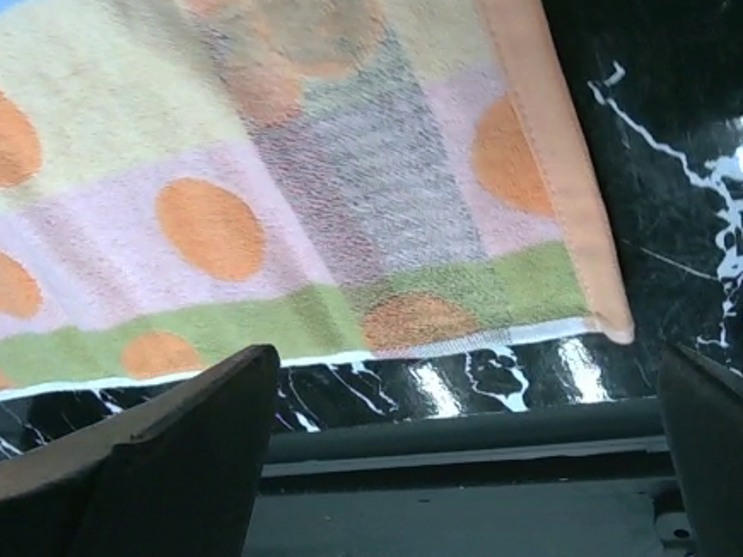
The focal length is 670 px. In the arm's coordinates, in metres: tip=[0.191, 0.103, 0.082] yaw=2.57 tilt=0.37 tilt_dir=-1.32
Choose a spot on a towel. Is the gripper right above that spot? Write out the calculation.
Towel: at (245, 101)
Where the gripper would land: (531, 207)
Error right in the image ≈ -0.094 m
Error up in the image ≈ 0.025 m
Image right, in the arm's axes = (cos(yaw), sin(yaw)) = (cos(2.57), sin(2.57)) = (-0.841, 0.541)
Image up, in the arm's axes = (-sin(yaw), cos(yaw)) = (-0.541, -0.841)
Move = error right · image right + error up · image up = -0.094 · (-0.841, 0.541) + 0.025 · (-0.541, -0.841) = (0.066, -0.072) m
New position = tip + move = (0.191, 0.103) + (0.066, -0.072) = (0.257, 0.031) m
Length of the move = √(0.066² + (-0.072)²) = 0.098 m
Lined up (within 0.02 m)? 0.098 ≥ 0.02, so no
